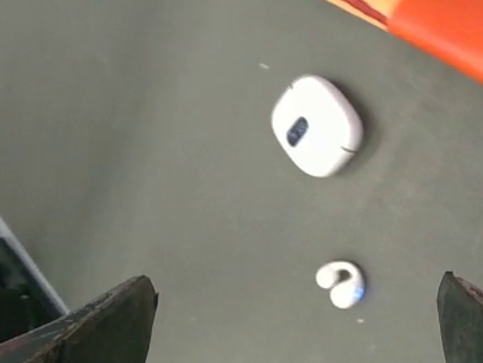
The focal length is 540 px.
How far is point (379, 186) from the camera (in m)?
0.30
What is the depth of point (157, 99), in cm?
41.2
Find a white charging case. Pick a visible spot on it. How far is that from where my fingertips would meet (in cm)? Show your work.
Where the fingertips would meet: pixel (296, 287), depth ~ 14.9 cm
White charging case: pixel (317, 126), depth ~ 29.5 cm
Ahead = object depth - fingertip depth = 29.5 - 14.9 = 14.6 cm
Right of the fingertips ~ 0.8 cm
Down from the fingertips ~ -6.7 cm
Distance = sqrt(ahead**2 + right**2 + down**2) = sqrt(14.6**2 + 0.8**2 + (-6.7)**2) = 16.1 cm
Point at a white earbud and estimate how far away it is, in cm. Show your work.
Location: (339, 277)
Edges: (328, 265), (358, 300)
Size in pixels = sqrt((358 - 328)**2 + (300 - 265)**2) = 46 px
Real size ~ 2.7 cm
Distance = focal length * real size / size in pixels = 540 * 2.7 / 46 = 31.7 cm
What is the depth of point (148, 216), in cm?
42.2
